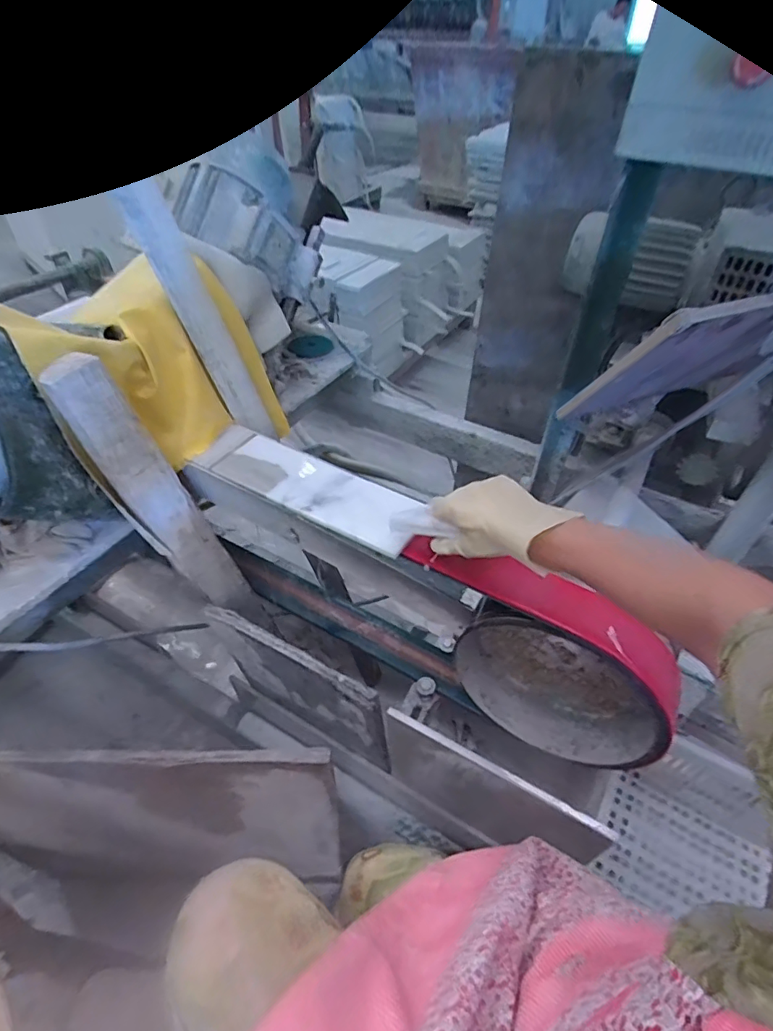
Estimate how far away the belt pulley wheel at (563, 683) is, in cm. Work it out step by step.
Endpoints: (455, 646), (669, 747)
Physical size: about 32.4 cm
Size in the image = sqrt((669 - 455)^2 + (747 - 646)^2) = 237 px
Focal length: about 520 px
Distance from the camera = focal length * physical size / size in the image = 520 * 32.4 / 237 = 71.1 cm
